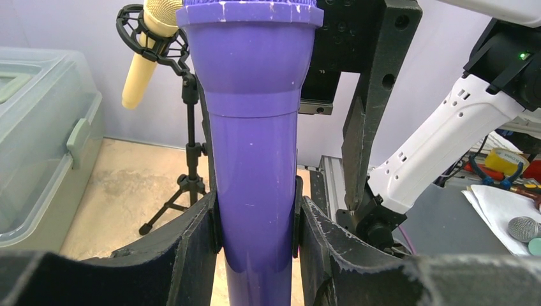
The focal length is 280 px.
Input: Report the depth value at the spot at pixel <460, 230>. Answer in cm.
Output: Maybe 58.2 cm.
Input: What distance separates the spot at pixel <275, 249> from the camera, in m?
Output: It's roughly 0.116 m from the lens.
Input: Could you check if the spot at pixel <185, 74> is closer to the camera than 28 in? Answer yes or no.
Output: Yes.
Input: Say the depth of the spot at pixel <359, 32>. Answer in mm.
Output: It's roughly 165 mm from the lens.
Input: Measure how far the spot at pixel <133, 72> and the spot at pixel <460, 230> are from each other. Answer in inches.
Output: 27.4 in
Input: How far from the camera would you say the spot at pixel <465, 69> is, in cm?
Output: Looks like 34.0 cm.
